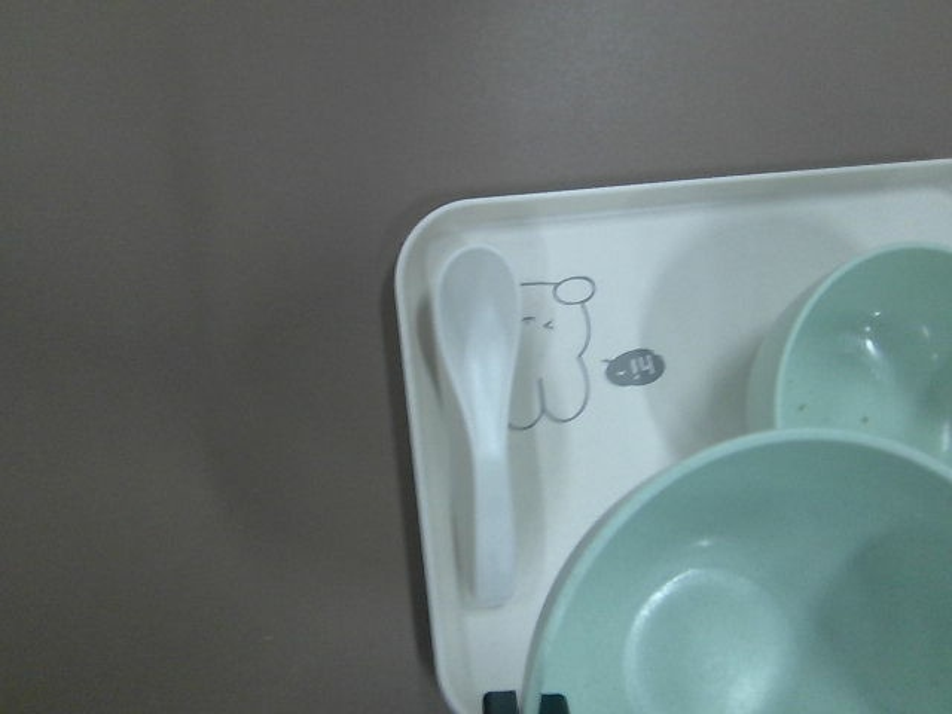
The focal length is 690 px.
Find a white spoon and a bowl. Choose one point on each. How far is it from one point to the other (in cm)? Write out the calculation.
White spoon: at (478, 319), depth ≈ 28.9 cm
Bowl: at (771, 576), depth ≈ 20.1 cm
Gap in the image plane ≈ 11.7 cm
Depth gap = 28.9 - 20.1 = 8.8 cm
Straight-line distance = √(gap in the image plane² + depth gap²) = √(11.7² + 8.8²) = 14.6 cm
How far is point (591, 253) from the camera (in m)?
0.31
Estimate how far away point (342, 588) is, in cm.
28.5
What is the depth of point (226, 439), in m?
0.28
